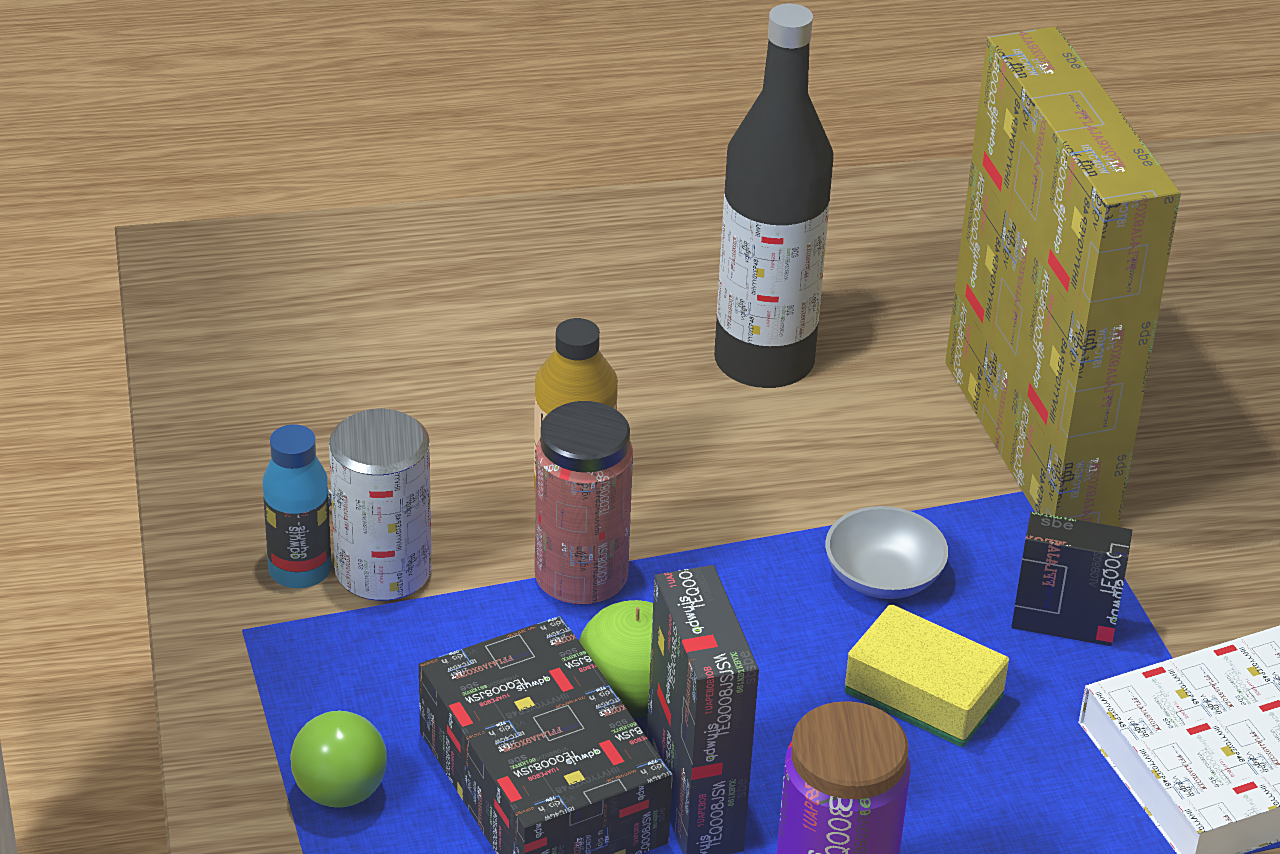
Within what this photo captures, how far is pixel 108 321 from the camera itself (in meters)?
3.411

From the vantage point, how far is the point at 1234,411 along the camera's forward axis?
86.72 inches

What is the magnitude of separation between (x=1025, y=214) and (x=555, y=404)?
0.347 m

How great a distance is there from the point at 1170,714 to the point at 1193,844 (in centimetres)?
9.7

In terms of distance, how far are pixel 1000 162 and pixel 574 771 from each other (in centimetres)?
54.6

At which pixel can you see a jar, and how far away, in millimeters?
(583, 502), 1953 millimeters

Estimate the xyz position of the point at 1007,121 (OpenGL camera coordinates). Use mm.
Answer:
(252, 209, -2035)

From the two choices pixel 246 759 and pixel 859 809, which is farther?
pixel 246 759

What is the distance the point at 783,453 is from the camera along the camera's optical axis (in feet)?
7.053

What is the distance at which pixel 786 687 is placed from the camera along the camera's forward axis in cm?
196.8

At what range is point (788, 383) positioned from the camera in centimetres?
220.8

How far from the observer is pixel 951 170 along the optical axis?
2425 millimetres

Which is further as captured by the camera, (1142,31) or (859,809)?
(1142,31)

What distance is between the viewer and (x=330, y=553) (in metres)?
2.033

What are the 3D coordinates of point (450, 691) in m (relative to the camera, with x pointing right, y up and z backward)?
(-0.119, -0.166, -1.865)

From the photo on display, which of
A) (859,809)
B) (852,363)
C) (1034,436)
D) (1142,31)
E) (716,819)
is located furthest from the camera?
(1142,31)

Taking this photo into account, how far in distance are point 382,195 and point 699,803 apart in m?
1.902

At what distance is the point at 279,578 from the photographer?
2.025 metres
